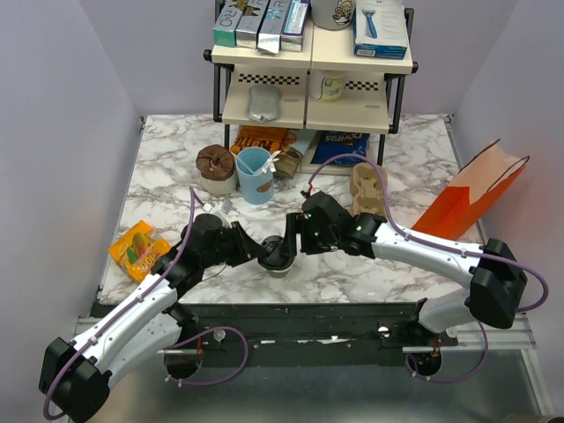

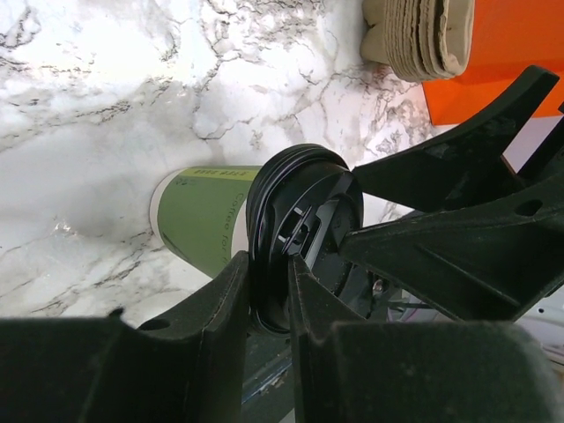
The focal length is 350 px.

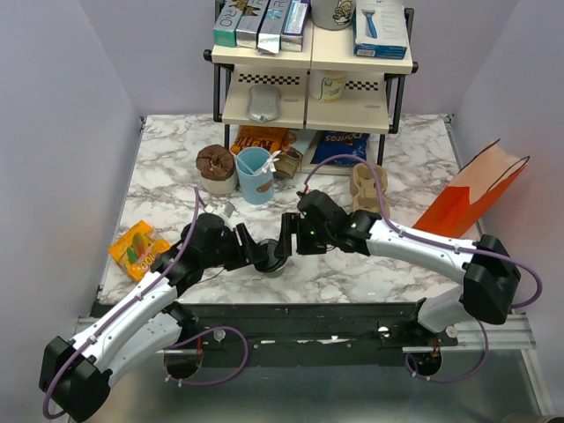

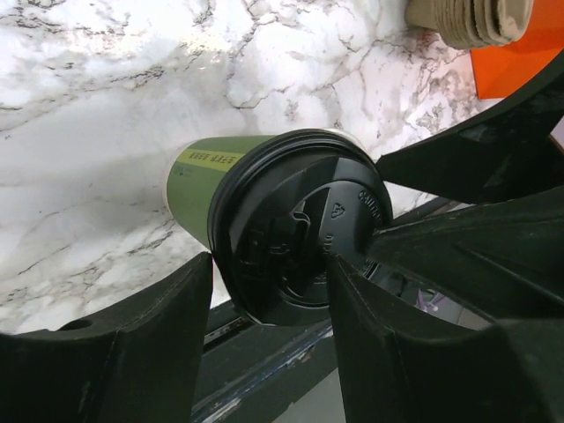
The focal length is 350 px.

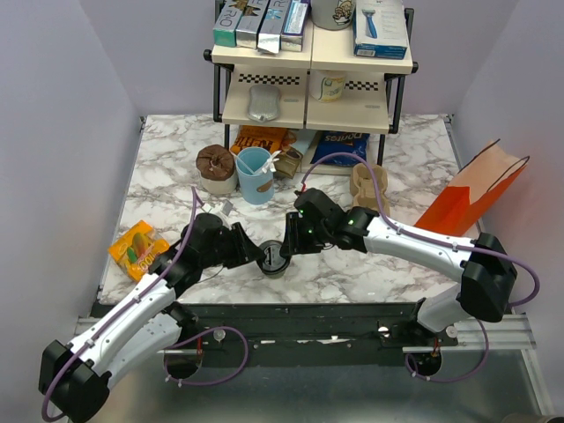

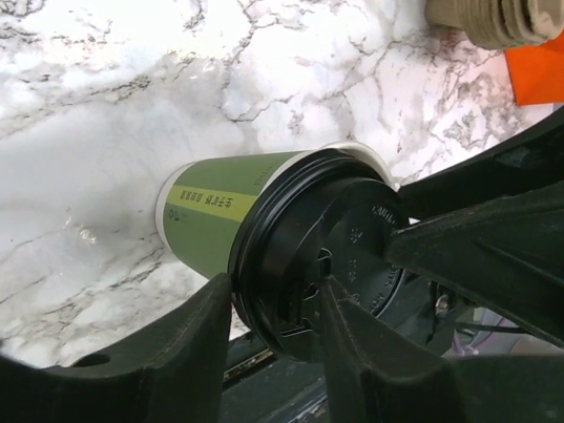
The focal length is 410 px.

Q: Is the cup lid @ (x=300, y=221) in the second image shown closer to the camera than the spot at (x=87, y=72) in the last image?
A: Yes
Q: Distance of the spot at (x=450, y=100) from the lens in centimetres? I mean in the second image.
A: About 52.3 centimeters
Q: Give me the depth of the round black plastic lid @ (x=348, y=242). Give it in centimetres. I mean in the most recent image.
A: About 15.6 centimeters
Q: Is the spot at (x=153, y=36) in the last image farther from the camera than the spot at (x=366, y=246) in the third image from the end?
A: Yes
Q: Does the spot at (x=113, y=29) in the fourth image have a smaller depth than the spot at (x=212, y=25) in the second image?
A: Yes
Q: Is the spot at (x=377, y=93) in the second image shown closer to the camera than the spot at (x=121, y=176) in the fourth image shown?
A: No
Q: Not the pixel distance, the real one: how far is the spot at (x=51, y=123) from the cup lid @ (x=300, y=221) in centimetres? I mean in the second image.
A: About 14.6 centimeters
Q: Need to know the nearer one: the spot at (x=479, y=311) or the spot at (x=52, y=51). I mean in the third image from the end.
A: The spot at (x=479, y=311)
